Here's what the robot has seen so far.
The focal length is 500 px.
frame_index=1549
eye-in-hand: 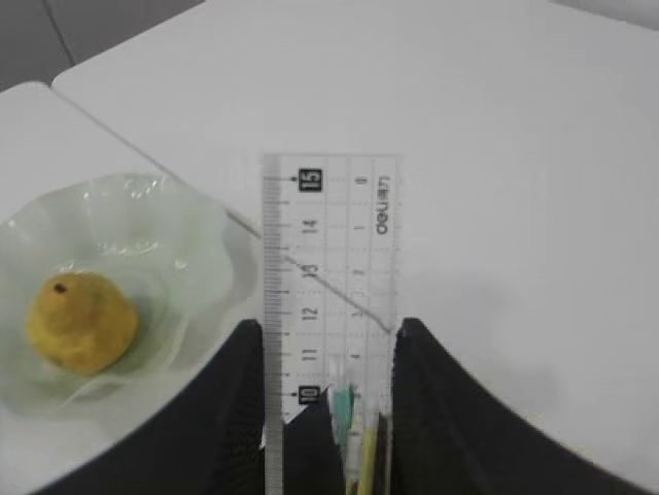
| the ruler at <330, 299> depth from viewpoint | 11.5 centimetres |
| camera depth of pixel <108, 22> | 118.2 centimetres |
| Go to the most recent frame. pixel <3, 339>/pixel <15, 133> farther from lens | pixel <15, 133> |
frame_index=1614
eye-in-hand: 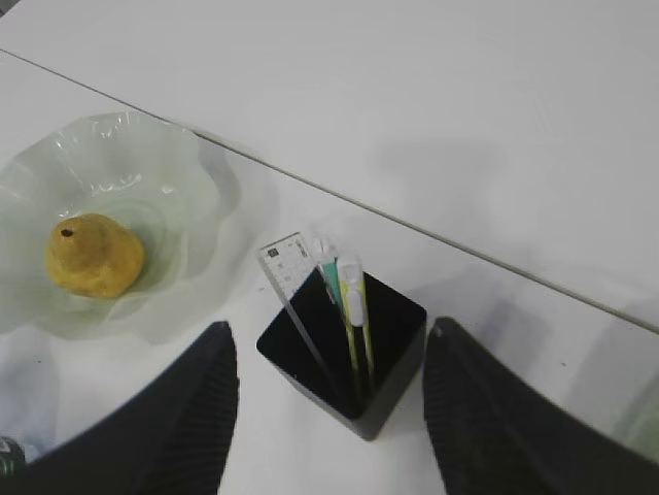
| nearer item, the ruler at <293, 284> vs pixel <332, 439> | the ruler at <293, 284> |
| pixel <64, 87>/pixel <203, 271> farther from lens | pixel <64, 87> |
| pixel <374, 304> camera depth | 30.0 centimetres |
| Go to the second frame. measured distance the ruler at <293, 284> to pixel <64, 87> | 45.4 centimetres |
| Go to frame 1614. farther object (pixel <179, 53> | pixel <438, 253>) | pixel <179, 53> |
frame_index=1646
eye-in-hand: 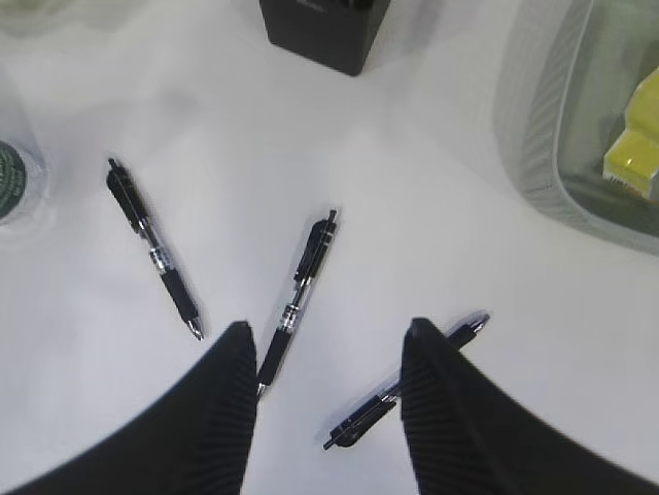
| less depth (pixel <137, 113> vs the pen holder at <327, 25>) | the pen holder at <327, 25> |
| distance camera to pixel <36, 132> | 38.0 centimetres |
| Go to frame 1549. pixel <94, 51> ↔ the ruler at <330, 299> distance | 128.9 centimetres |
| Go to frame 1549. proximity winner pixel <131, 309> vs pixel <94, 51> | pixel <131, 309> |
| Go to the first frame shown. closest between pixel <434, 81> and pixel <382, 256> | pixel <382, 256> |
